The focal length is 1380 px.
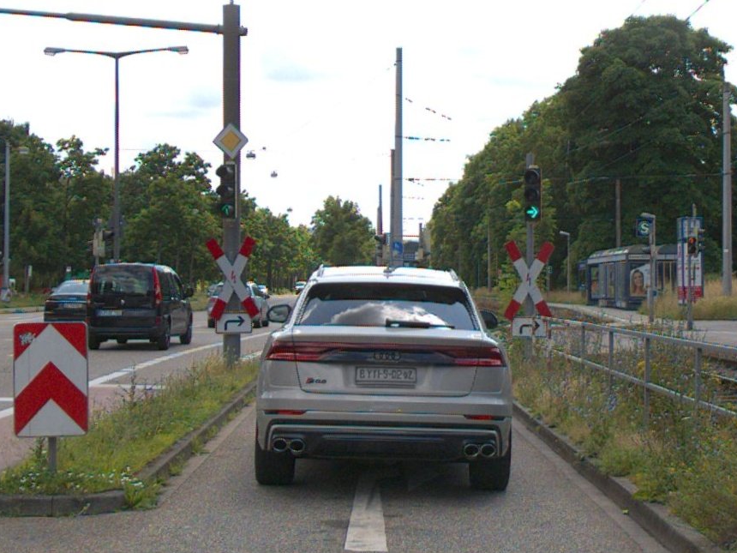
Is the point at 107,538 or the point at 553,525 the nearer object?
the point at 107,538

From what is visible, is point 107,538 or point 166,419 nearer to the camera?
point 107,538

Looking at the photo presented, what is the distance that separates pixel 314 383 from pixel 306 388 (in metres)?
0.06

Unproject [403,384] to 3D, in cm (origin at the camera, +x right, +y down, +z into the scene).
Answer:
(25, 73, 983)

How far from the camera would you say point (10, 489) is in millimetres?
9462

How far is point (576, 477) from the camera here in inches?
450

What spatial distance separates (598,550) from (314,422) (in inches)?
95.6

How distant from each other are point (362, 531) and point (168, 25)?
1478 centimetres

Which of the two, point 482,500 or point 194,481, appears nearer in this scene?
point 482,500

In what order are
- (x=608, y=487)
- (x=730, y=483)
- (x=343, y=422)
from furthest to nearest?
(x=608, y=487) > (x=343, y=422) > (x=730, y=483)

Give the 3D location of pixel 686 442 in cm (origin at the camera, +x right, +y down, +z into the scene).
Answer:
(220, 109, 947)

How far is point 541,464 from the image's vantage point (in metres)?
12.4

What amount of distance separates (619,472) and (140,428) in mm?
4042

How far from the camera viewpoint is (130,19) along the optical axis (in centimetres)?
2215

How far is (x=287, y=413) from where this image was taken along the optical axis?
993 centimetres

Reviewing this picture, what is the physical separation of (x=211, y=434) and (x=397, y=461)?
3.92 meters

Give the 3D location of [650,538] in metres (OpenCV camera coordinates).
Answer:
(1.76, 1.56, 8.57)

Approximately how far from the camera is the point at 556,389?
1487 cm

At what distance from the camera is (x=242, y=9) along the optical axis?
2213cm

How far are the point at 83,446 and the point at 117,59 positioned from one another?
4570cm

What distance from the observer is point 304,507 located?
9788 millimetres

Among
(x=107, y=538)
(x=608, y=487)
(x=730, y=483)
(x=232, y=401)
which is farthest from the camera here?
(x=232, y=401)

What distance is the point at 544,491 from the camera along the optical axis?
10.6 m
